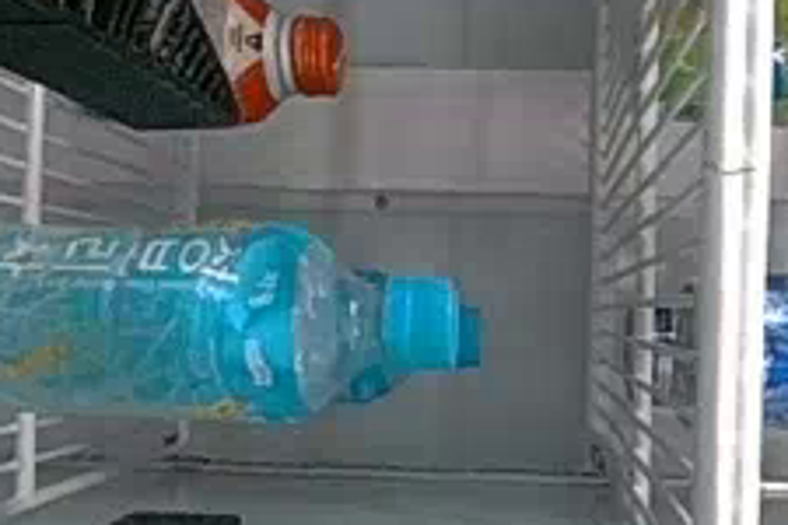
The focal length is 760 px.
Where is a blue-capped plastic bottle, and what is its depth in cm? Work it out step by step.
Location: (211, 323)
Endpoints: (177, 414), (179, 232)
Size in the image = sqrt((179 - 177)^2 + (414 - 232)^2) = 182 px
True size: about 5.5 cm
Depth = focal length * true size / size in the image = 760 * 5.5 / 182 = 23.0 cm
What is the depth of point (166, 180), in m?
0.50
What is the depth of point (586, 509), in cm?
42.7
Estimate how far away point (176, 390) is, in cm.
22.3
